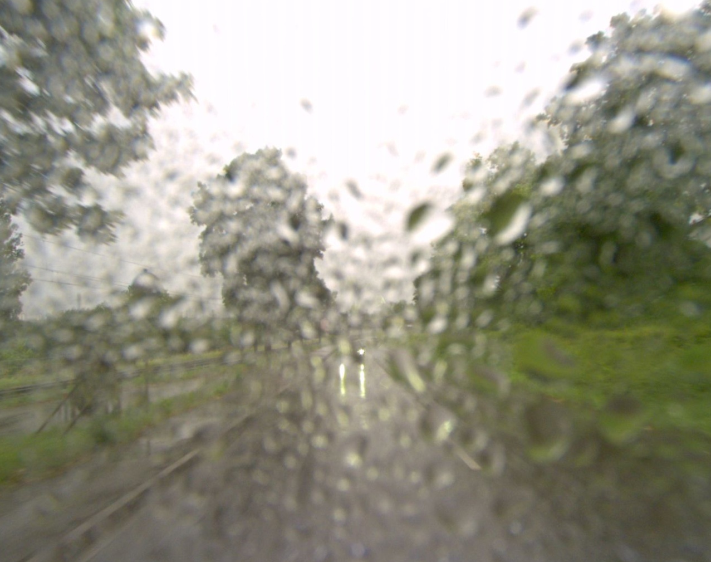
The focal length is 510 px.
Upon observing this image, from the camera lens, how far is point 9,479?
5.55 meters

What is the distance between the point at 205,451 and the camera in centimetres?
732

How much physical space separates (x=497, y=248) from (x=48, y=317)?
220ft

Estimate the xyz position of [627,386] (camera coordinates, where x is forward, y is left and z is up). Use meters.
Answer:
(10.50, -5.74, -2.23)

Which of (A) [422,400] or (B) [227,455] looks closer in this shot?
(B) [227,455]

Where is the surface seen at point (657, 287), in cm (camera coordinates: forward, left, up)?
(2575, -1525, -40)

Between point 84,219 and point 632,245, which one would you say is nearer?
point 84,219

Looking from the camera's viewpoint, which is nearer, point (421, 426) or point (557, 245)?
point (421, 426)

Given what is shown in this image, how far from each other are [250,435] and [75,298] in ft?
16.6

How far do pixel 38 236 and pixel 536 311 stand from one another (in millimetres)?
34773

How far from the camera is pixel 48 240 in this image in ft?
23.3

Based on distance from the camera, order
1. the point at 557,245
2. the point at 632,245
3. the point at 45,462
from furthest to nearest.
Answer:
the point at 632,245 > the point at 557,245 > the point at 45,462

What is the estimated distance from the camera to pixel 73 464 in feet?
20.8

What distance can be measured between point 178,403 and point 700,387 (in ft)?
37.6

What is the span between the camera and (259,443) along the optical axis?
844 centimetres

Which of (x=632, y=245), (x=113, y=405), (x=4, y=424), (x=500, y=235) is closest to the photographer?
(x=113, y=405)

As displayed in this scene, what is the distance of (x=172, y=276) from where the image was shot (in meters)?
9.79

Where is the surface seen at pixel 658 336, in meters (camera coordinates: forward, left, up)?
(13.98, -8.40, -1.57)

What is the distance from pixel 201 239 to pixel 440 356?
16.5m

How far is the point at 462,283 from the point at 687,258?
21023 millimetres

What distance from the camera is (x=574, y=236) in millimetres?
24609

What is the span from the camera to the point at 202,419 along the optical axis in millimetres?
10211

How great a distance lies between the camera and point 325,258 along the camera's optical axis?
31.8 metres
